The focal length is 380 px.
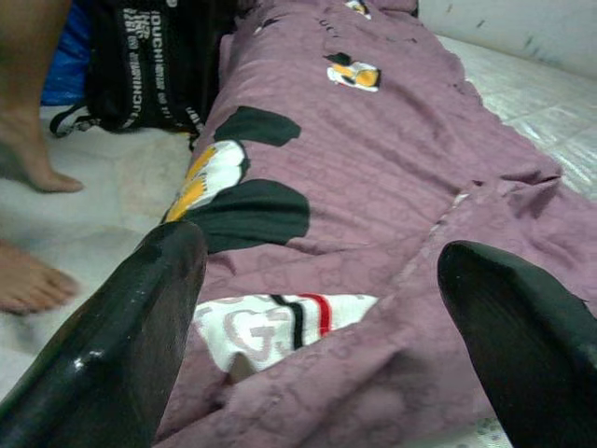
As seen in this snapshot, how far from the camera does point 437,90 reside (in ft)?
2.065

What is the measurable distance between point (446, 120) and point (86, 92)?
0.998 metres

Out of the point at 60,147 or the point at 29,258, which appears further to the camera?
the point at 60,147

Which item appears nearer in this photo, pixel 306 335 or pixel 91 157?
pixel 306 335

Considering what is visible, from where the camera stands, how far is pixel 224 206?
279 mm

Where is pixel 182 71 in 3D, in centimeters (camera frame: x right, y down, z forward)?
(-32.7, -41.3, 102.1)

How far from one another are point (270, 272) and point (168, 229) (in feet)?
0.404

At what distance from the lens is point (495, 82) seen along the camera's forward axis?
931 millimetres

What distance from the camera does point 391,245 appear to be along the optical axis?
262 mm

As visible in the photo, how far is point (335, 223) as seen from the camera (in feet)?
0.912

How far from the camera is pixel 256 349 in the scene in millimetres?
145

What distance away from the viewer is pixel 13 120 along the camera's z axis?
2.509ft

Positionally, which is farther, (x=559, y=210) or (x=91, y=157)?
(x=91, y=157)

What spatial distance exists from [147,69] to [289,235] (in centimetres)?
92.0

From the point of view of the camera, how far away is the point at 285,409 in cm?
12.8

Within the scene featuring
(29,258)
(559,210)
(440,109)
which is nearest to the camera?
(559,210)

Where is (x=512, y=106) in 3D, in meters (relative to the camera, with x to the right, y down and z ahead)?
(0.447, -0.249, 0.802)

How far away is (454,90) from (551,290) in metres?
0.686

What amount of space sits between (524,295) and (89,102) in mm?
1226

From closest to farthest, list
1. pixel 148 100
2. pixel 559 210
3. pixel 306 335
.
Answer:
pixel 306 335
pixel 559 210
pixel 148 100

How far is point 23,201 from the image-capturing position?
0.817m

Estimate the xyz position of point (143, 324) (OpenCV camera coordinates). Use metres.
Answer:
(-0.026, 0.017, 0.062)

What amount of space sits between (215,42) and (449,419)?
3.526ft
